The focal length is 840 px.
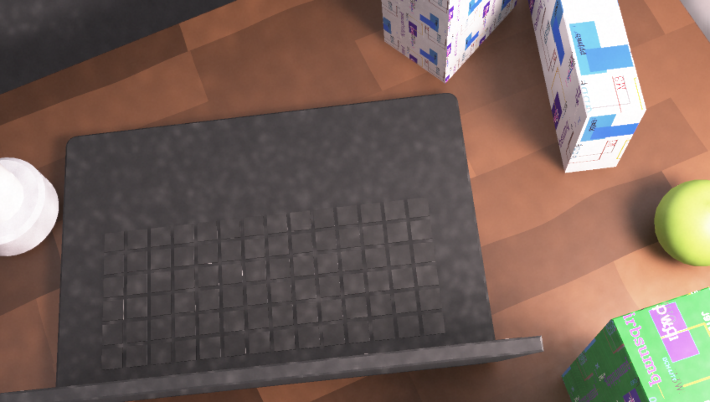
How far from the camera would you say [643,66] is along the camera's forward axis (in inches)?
28.13

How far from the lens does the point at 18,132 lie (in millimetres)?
735

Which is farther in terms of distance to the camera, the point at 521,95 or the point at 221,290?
the point at 521,95

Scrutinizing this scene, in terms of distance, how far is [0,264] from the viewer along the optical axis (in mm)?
690

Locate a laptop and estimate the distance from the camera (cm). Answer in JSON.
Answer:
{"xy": [270, 254], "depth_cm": 66.2}

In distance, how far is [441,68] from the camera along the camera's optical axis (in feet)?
2.309

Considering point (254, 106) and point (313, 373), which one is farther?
point (254, 106)

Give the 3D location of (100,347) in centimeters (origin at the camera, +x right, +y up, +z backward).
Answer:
(-19.6, -11.3, -64.5)

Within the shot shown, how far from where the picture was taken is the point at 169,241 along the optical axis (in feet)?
2.207

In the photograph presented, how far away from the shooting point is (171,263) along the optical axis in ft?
2.188

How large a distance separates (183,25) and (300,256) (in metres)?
0.256

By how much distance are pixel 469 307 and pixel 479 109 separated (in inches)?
6.96

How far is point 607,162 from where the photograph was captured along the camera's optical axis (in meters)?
0.671

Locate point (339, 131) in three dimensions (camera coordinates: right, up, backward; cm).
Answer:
(-1.3, 5.8, -69.9)

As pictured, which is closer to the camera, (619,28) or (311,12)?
(619,28)

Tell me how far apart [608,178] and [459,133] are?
0.126 meters

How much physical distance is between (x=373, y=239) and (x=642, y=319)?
251mm

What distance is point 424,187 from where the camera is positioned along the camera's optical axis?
26.58 inches
